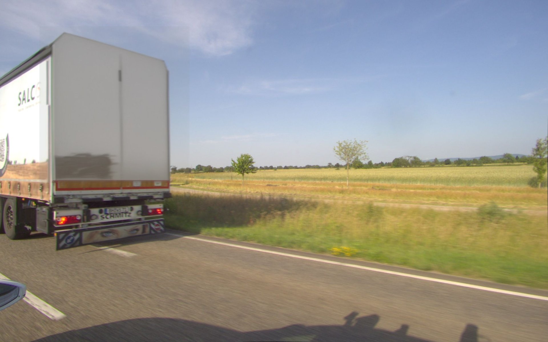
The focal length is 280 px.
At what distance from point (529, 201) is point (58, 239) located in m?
22.7

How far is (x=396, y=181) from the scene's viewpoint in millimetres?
39795

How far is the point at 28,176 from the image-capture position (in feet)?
19.7

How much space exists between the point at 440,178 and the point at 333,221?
3363 centimetres

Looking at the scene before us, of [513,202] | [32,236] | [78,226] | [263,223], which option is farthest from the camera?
[513,202]

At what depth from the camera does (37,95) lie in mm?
5808

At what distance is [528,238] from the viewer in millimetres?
6327

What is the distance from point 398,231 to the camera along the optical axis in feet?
24.8

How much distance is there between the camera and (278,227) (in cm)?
881

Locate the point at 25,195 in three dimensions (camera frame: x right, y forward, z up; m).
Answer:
(-5.38, 6.06, -0.41)

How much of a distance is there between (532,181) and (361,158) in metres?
19.9

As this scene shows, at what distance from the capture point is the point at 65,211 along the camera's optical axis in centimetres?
546

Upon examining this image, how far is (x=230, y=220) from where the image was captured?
31.9 feet

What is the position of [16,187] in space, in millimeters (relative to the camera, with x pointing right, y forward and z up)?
(-5940, 6449, -245)

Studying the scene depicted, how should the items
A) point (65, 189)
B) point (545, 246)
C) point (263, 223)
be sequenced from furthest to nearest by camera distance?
point (263, 223) > point (545, 246) > point (65, 189)

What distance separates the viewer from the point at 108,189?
5900mm

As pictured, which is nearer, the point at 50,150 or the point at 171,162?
the point at 50,150

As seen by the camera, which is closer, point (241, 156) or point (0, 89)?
point (0, 89)

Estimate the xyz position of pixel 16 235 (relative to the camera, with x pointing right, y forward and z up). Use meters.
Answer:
(-6.14, 6.68, -1.37)

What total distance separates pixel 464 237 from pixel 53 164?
9.26 metres

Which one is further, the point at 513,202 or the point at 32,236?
the point at 513,202

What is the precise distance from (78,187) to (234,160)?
31751 millimetres

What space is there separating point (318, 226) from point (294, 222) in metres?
1.39
